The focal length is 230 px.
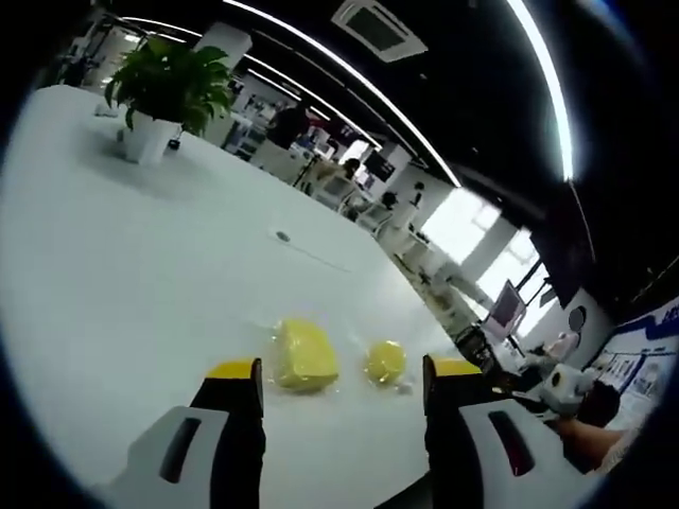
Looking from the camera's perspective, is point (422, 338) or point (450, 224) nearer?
point (422, 338)

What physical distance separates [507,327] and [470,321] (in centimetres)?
114.2

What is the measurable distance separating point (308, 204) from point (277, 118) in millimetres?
2157

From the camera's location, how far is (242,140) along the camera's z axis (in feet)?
8.500

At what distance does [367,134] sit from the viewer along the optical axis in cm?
627.0

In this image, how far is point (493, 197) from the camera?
4379 millimetres

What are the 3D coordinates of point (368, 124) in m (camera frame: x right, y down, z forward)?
(0.765, -3.949, 6.006)

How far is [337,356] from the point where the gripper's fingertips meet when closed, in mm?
262

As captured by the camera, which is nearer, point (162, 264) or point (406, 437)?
point (162, 264)

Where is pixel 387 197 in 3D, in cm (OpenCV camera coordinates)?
(64.1, -82.1, 315.1)

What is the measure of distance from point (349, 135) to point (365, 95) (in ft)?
7.250

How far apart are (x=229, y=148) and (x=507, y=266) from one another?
562.3cm

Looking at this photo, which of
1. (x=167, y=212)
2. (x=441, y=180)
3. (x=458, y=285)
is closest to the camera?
(x=167, y=212)

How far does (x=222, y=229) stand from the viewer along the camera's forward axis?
422mm

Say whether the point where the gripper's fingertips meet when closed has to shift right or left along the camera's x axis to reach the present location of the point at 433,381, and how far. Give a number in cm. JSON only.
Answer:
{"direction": "right", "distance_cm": 4.0}

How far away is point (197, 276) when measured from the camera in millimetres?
287

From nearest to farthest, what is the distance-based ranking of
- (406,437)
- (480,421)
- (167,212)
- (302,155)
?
1. (480,421)
2. (406,437)
3. (167,212)
4. (302,155)

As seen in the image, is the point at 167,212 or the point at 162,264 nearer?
the point at 162,264

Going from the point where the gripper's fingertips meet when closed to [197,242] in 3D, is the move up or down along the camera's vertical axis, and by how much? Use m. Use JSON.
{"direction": "up", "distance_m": 0.072}

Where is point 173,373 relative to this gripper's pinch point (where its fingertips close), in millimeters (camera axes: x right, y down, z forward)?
(-173, 73, 33)

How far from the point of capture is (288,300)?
393mm

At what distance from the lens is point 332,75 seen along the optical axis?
4.107 m

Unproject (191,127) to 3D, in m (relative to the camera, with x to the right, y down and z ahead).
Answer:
(-0.374, -0.312, 0.393)

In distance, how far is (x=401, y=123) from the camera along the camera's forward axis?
4819 millimetres

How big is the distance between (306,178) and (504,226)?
4456mm

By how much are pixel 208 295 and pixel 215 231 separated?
173 mm

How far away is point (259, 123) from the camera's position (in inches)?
100.01
